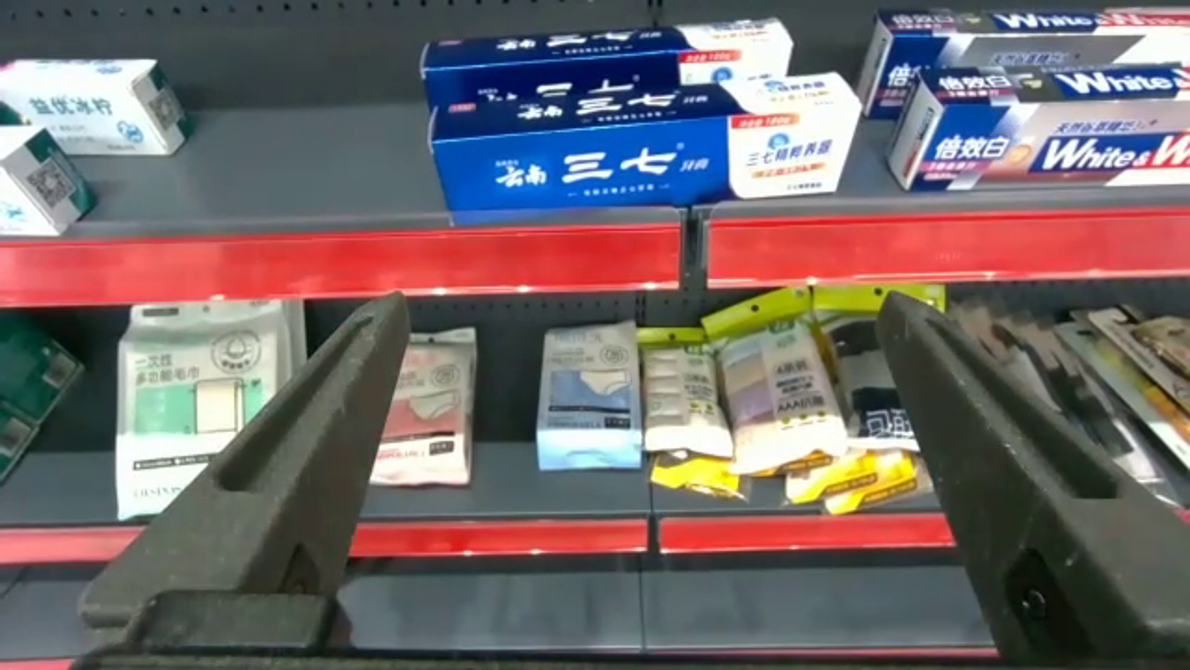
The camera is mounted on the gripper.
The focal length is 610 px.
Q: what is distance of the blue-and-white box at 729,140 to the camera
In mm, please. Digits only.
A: 304
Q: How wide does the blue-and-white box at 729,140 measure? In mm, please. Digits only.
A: 57
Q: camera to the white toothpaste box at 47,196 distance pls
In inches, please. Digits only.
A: 13.0
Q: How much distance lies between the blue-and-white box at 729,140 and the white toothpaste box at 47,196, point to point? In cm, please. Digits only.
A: 36.9
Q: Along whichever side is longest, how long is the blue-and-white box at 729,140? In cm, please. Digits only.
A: 21.0
